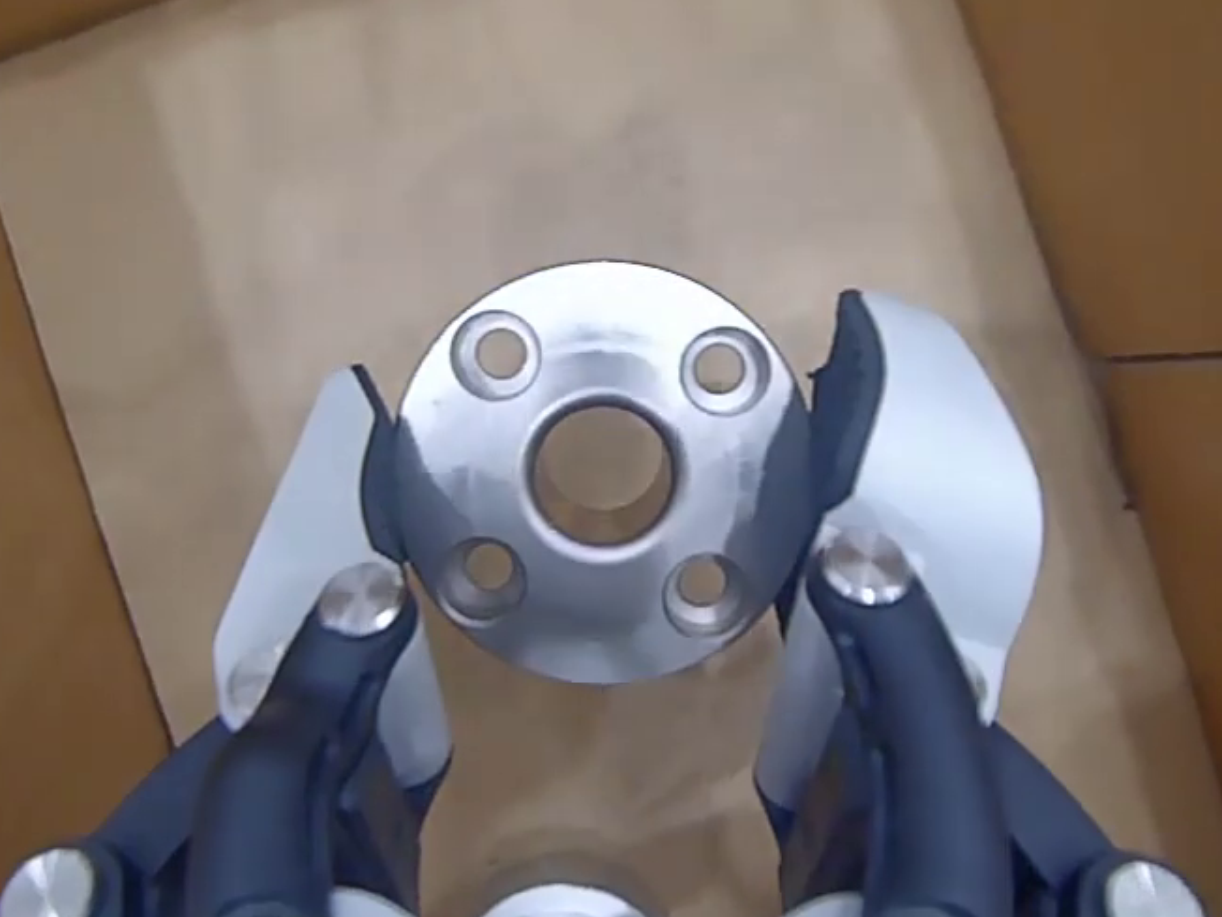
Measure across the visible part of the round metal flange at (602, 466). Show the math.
Real size ≈ 5.4 cm
Opposite edges: (594, 264), (612, 684)
Size in pixels = √((612 − 594)² + (684 − 264)²) = 420 px
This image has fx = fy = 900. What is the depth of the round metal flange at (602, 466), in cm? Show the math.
Distance = focal length × real size / size in pixels = 900 × 5.4 / 420 = 11.6 cm
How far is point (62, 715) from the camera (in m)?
0.170
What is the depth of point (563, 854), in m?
0.191
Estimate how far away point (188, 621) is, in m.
0.192
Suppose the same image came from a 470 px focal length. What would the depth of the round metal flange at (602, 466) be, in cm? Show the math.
Distance = focal length × real size / size in pixels = 470 × 5.4 / 420 = 6.0 cm
